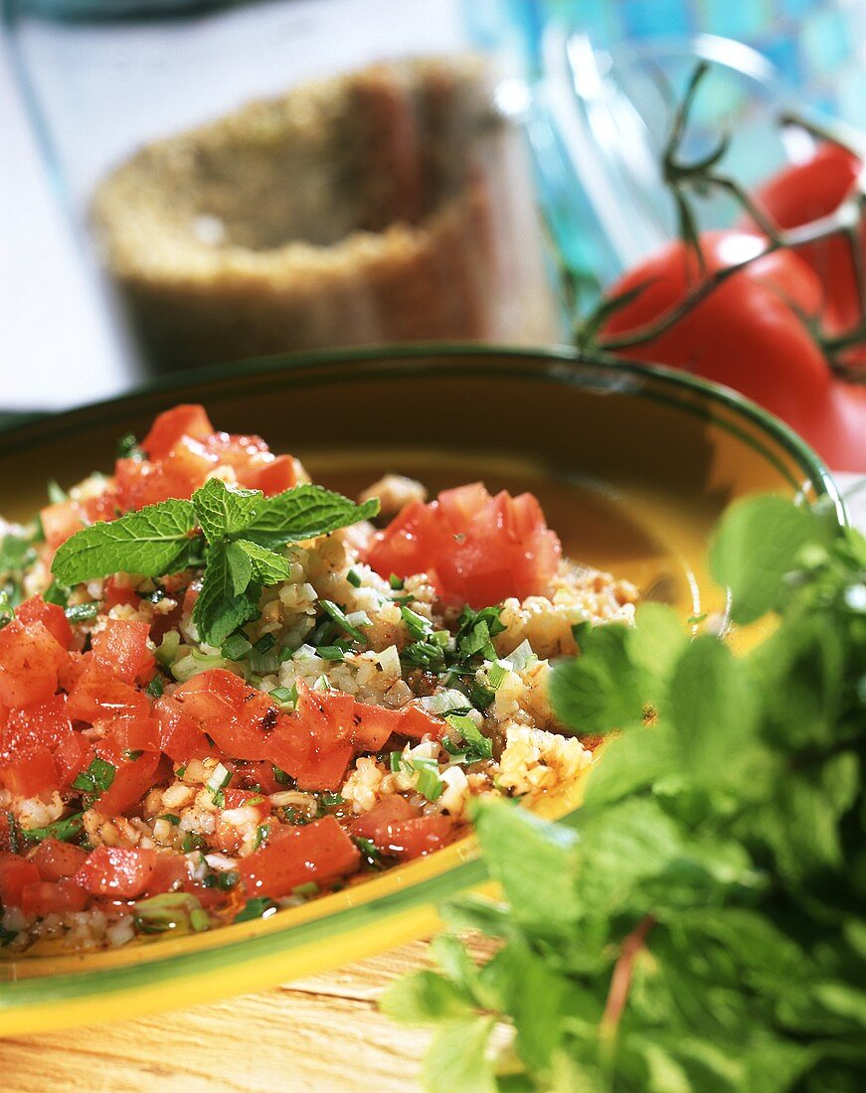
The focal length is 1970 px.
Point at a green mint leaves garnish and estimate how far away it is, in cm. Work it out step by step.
Location: (224, 538)
Edges: (52, 568), (375, 514)
Size in pixels = √((375 - 52)² + (568 - 514)²) = 327 px
Physical size ≈ 7.2 cm
Distance from the camera = focal length × physical size / size in pixels = 1970 × 7.2 / 327 = 43.4 cm
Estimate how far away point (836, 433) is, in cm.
59.7
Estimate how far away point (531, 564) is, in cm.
46.8
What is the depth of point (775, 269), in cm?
62.1
